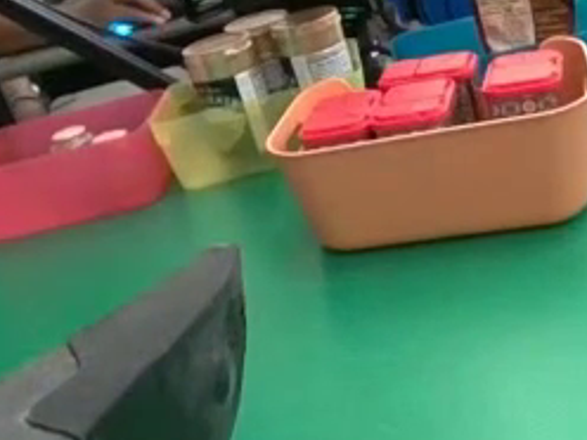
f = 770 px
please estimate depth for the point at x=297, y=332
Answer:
about 17 in
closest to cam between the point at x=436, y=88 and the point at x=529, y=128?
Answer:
the point at x=529, y=128
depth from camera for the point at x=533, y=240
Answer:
about 18 in
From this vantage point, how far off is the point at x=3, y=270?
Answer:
about 25 in
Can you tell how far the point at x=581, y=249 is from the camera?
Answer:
about 17 in
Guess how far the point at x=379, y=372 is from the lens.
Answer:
about 15 in
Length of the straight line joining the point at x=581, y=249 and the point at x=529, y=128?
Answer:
about 3 in
